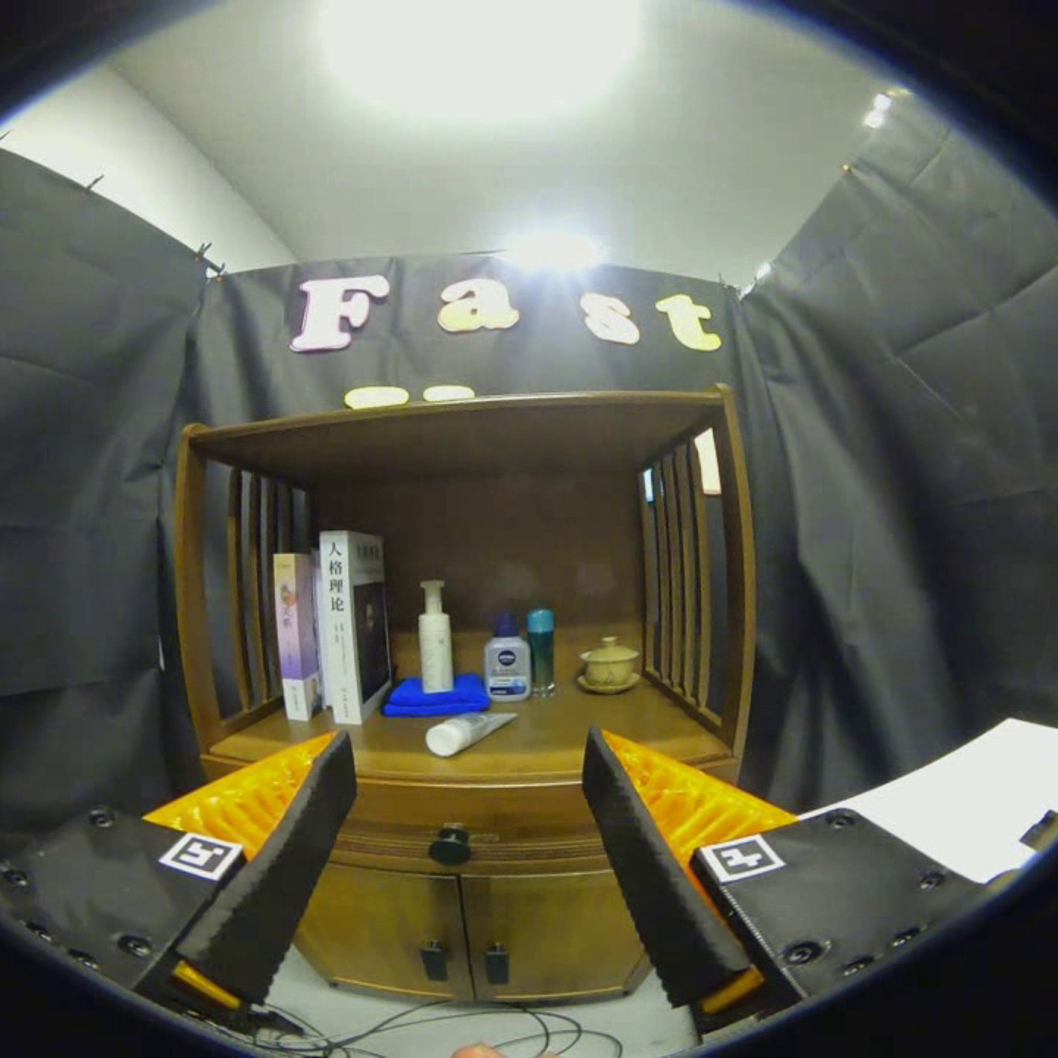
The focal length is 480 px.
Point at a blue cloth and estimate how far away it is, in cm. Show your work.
Location: (466, 700)
Edges: (387, 700), (485, 691)
Span in the image = sqrt((485 - 387)**2 + (700 - 691)**2) = 98 px
Physical span ~ 12.6 cm
Depth = focal length * physical span / span in the image = 480 * 12.6 / 98 = 61.7 cm
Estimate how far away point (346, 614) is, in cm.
54.0
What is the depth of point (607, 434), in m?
0.513
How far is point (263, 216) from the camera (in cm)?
200.6
